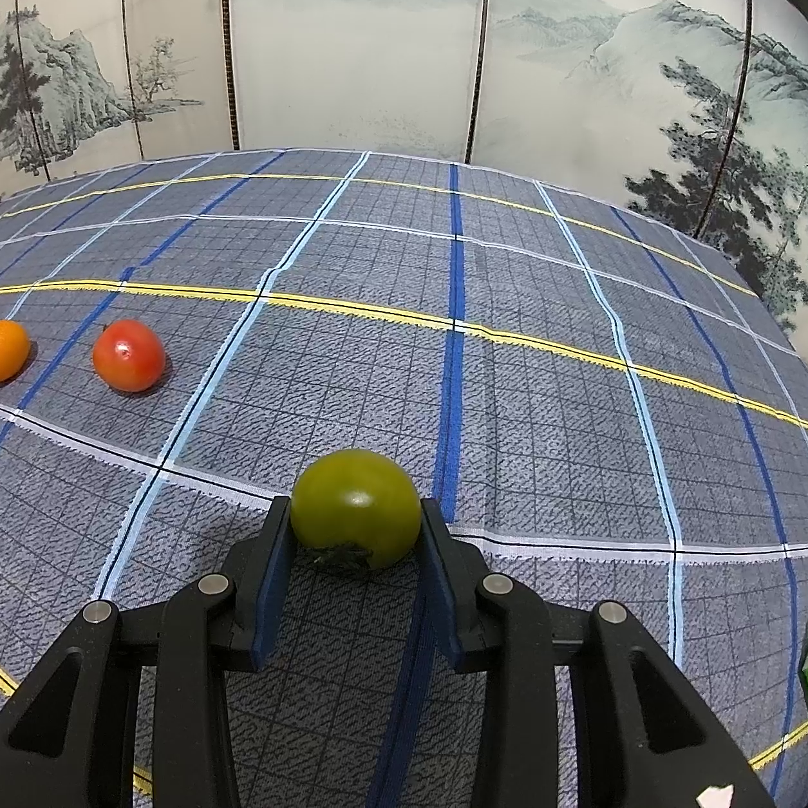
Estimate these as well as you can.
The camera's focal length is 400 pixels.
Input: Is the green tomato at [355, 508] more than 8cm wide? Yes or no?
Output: No.
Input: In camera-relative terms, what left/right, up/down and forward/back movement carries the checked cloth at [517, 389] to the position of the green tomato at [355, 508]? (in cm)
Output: Left 7.3cm, then down 3.4cm, then back 7.0cm.
